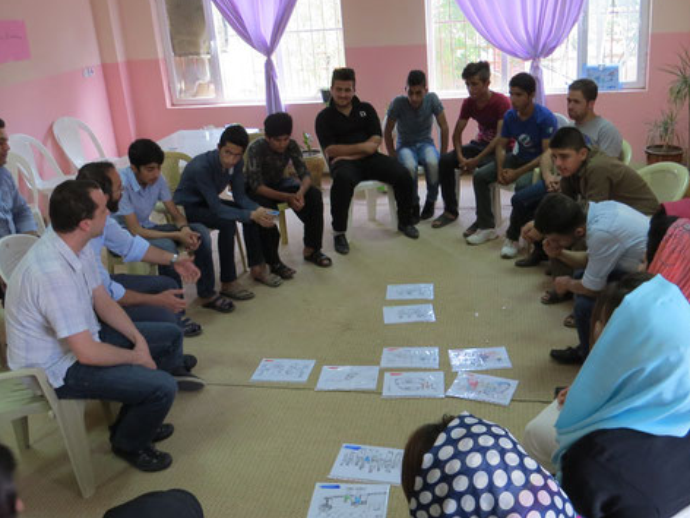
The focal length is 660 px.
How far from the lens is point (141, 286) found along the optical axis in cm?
338

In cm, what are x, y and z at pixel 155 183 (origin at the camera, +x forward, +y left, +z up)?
(385, 109, 44)

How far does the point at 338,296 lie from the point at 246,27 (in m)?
3.46

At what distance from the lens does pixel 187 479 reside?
2.60 meters

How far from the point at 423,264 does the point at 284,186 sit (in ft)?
3.50

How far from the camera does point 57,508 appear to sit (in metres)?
2.53

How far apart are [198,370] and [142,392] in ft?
2.75

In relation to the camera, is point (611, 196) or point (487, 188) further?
point (487, 188)

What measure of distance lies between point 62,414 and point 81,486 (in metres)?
0.29

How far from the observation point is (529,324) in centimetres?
348

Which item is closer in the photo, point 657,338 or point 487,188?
point 657,338

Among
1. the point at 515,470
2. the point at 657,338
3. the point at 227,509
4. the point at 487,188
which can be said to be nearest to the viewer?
the point at 515,470

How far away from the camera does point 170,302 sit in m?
3.07

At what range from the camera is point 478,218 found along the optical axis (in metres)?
4.71

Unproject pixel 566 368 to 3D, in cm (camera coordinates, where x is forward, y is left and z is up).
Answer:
(304, -101, -50)

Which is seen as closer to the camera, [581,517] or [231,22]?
[581,517]

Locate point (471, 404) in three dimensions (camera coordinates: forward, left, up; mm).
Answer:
(2848, -539, -615)

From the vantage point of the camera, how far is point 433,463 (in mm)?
1256

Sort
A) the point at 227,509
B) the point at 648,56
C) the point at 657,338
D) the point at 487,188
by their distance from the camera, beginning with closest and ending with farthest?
the point at 657,338, the point at 227,509, the point at 487,188, the point at 648,56

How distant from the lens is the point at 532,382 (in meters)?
2.95

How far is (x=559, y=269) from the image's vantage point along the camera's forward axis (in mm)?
3756

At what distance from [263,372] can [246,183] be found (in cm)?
153

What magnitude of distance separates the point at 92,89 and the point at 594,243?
532 centimetres
